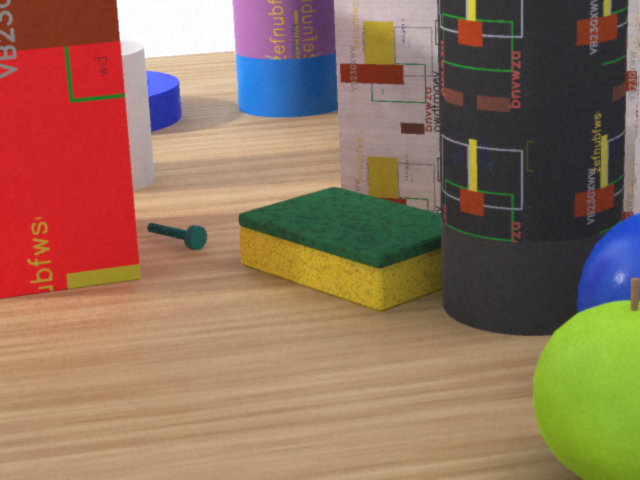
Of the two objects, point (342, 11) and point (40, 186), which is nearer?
point (40, 186)

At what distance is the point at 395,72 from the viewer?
2.422 feet

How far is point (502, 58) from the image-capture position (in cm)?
55.8

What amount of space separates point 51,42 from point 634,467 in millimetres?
327

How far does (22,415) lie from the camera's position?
21.11 inches

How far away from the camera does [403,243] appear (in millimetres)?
627

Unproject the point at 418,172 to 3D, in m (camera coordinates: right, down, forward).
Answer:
(0.051, -0.035, 0.751)

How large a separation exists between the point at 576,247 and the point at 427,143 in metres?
0.18

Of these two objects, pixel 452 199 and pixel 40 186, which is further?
pixel 40 186

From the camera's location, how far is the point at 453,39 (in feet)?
1.88

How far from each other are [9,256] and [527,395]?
0.25 meters

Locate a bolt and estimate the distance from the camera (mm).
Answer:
(189, 237), 710 mm

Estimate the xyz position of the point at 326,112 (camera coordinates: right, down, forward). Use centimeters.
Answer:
(0.4, -8.7, 99.2)

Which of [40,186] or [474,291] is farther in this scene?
[40,186]

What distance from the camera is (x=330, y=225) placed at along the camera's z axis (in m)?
0.66

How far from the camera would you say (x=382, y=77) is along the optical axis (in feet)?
2.43

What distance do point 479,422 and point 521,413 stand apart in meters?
0.02

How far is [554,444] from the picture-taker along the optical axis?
45.2cm
